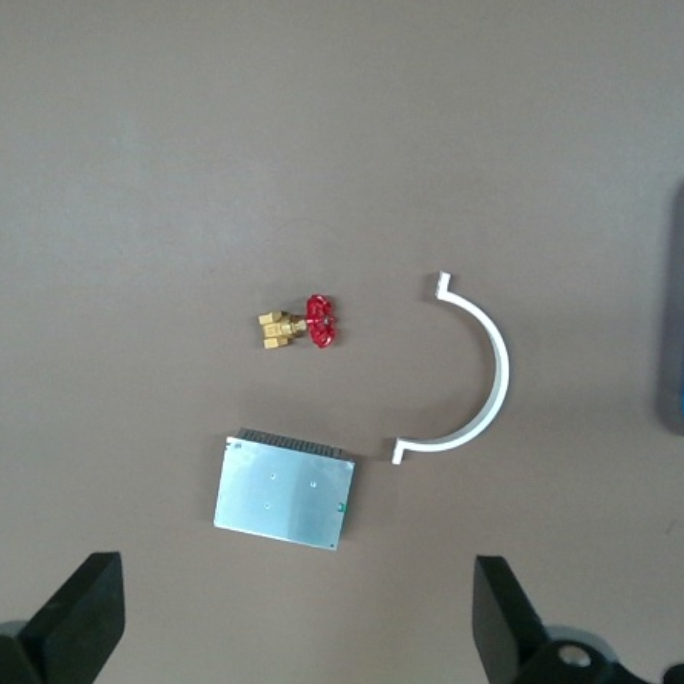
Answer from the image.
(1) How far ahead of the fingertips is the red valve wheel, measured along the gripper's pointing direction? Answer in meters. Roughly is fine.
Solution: 0.41
